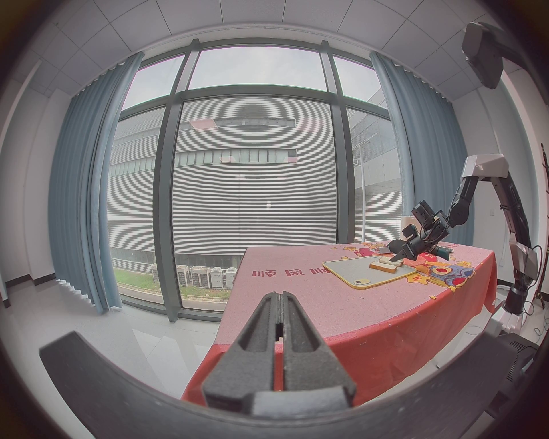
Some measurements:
<question>How far away from the viewer does the surface at <292, 129> sit? [inches]</question>
<answer>45.7 inches</answer>
<question>Is the surface at <314, 167> more distant from the camera than 30 inches? Write 1 for yes and 0 for no.</question>
<answer>1</answer>
<question>Find the real distance, not the image one, between the surface at <173, 283> and the surface at <219, 303>. [inches]</question>
<answer>17.4 inches</answer>
<question>Is the camera more than 90 inches away from the surface at <173, 283>? Write 1 for yes and 0 for no.</question>
<answer>0</answer>
<question>What distance is the surface at <175, 276> from the camera at? [inches]</question>
<answer>44.0 inches</answer>
<question>Tell me how far into the scene the surface at <185, 197> sits, measured from the camera. [inches]</question>
<answer>44.4 inches</answer>
